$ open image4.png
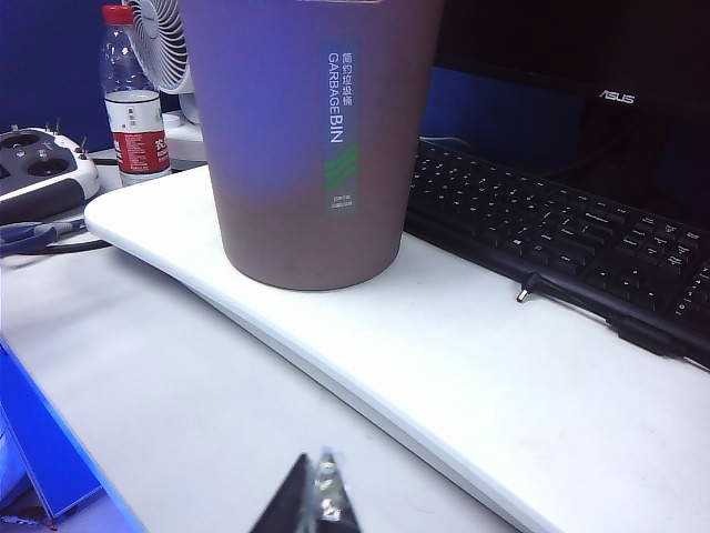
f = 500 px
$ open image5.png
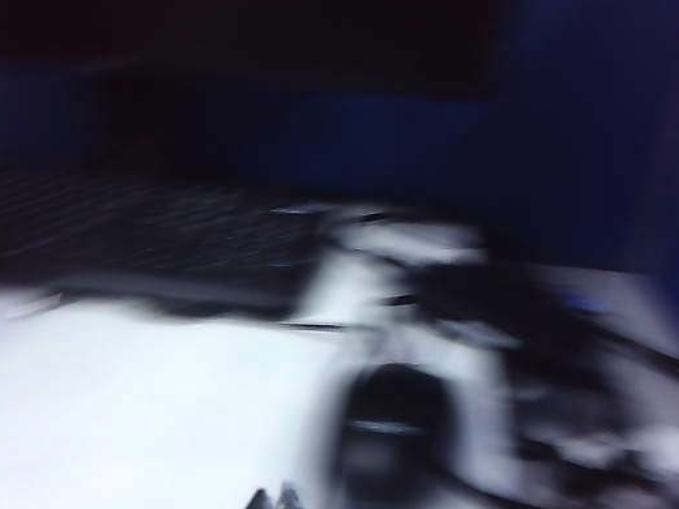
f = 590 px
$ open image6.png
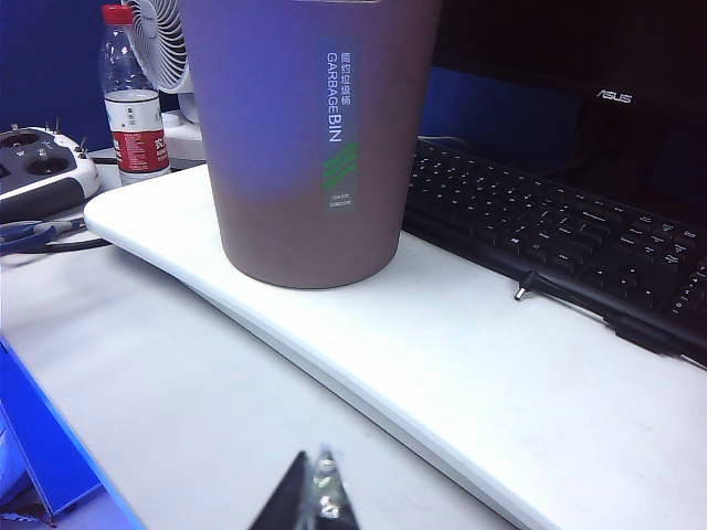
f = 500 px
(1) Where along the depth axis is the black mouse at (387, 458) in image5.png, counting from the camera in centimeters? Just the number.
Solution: 25.8
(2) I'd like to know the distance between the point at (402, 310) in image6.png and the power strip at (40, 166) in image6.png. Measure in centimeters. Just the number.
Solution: 50.1
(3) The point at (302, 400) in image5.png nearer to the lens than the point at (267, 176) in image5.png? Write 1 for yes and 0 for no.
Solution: 1
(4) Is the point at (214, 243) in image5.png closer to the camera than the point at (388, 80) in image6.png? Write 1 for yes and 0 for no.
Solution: 0
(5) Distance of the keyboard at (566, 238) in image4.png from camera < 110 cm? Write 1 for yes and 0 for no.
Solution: 1
